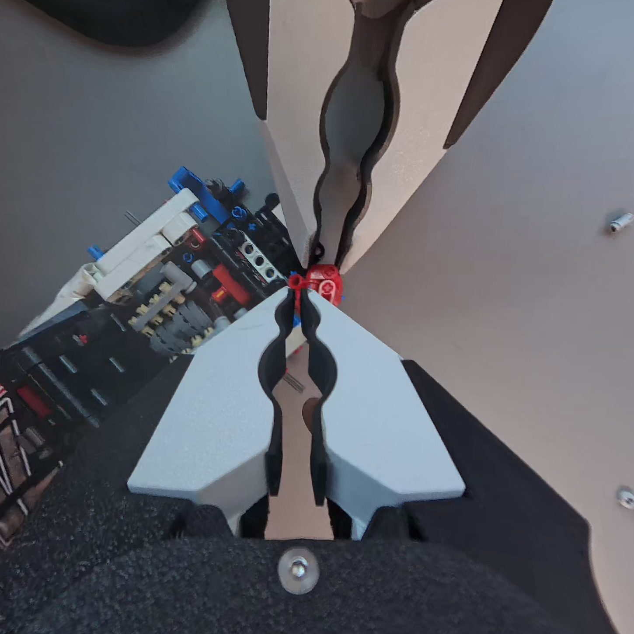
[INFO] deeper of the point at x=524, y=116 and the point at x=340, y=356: The point at x=524, y=116
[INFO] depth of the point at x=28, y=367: 4.4 inches
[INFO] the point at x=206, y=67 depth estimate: 7.4 inches
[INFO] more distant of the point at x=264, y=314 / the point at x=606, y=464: The point at x=606, y=464
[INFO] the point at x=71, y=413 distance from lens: 4.5 inches
